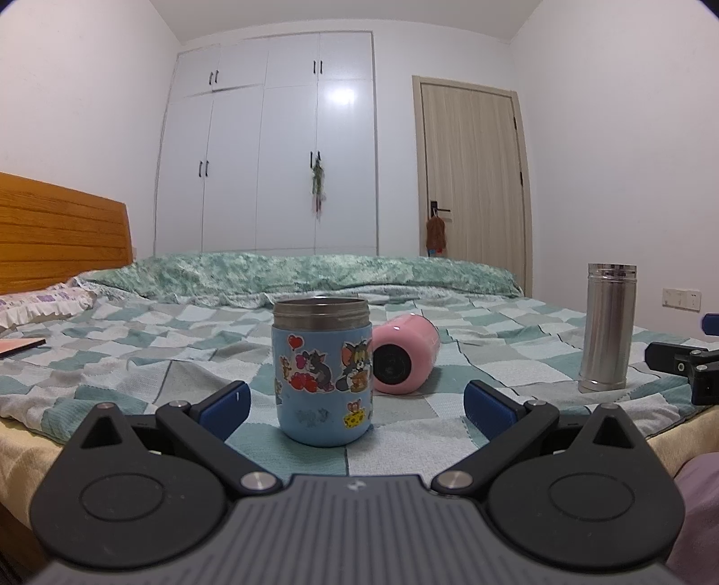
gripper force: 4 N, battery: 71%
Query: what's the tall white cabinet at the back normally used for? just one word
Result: storage
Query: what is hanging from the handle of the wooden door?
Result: a brown tassel-like thing is hanging from the door handle.
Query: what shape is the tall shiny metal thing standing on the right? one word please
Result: cylinder
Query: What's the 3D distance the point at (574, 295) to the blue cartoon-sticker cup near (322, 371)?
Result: 2.24 metres
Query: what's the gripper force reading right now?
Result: the gripper force is 4 N.
